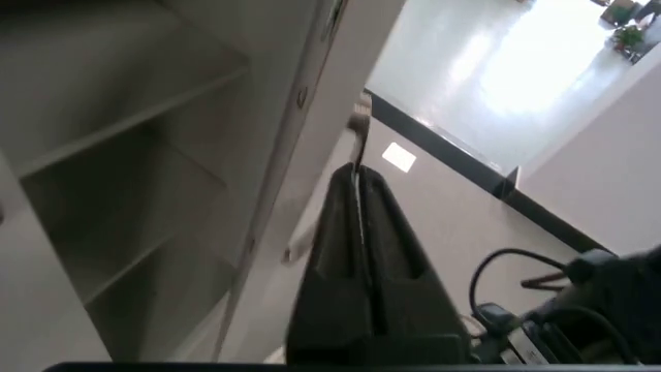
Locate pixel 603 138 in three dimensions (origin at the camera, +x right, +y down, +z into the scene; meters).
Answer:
(0.785, -0.151, 0.956)

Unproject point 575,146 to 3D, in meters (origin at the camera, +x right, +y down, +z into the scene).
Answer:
(0.739, -0.136, 1.002)

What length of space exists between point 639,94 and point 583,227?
42.8cm

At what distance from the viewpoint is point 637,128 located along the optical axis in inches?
35.53

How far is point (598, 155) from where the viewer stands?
0.978m

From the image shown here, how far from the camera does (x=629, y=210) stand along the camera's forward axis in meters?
0.992

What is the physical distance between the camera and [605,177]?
3.247 ft

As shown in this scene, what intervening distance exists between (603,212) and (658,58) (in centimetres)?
44.3

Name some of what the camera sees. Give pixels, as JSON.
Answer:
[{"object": "handle", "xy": [357, 122]}]

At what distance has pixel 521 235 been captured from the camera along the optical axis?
1155 mm

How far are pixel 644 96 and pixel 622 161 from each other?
0.601ft

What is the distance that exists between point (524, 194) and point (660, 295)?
40.48 inches

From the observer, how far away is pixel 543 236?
3.816 ft

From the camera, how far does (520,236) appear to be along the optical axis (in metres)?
1.153

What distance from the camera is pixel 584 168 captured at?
101.3cm
